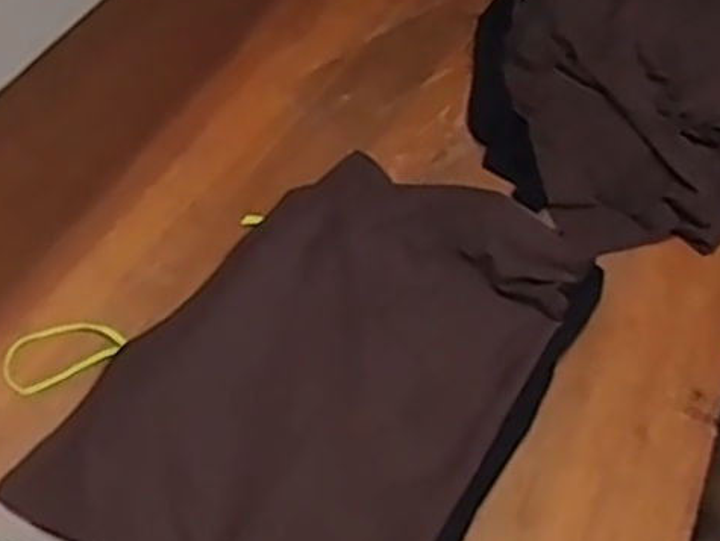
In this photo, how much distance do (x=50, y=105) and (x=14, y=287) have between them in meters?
0.23

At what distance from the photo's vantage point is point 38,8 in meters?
2.14

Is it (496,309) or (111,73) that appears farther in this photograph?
(111,73)

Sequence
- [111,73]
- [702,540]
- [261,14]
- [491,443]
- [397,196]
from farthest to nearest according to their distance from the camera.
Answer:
[702,540] → [261,14] → [111,73] → [397,196] → [491,443]

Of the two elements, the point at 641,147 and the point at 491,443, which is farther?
the point at 641,147

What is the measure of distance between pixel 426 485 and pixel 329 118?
1.614 feet

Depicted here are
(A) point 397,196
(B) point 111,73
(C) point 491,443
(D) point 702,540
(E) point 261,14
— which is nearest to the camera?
(C) point 491,443

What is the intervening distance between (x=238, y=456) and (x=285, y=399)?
74 mm

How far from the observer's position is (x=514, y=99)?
1149mm

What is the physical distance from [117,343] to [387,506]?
31.2 cm

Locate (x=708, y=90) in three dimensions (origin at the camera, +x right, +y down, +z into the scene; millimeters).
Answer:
(402, -208, 1074)

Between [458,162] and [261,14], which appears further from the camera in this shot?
[261,14]

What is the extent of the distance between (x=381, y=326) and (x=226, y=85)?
17.43 inches

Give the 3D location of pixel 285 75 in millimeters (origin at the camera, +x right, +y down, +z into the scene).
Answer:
(-95, -256, 1257)

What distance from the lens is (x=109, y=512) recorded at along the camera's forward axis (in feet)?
2.71

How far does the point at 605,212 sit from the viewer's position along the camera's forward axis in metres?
1.07

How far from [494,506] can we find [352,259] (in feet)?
0.97

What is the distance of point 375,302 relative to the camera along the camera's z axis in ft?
3.22

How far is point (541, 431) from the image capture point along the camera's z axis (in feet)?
3.00

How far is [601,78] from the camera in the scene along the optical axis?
114.2 cm

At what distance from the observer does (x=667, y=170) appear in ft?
3.45

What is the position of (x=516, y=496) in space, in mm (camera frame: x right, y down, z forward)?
(144, 205, 874)

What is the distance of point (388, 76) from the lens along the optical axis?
123.4 cm
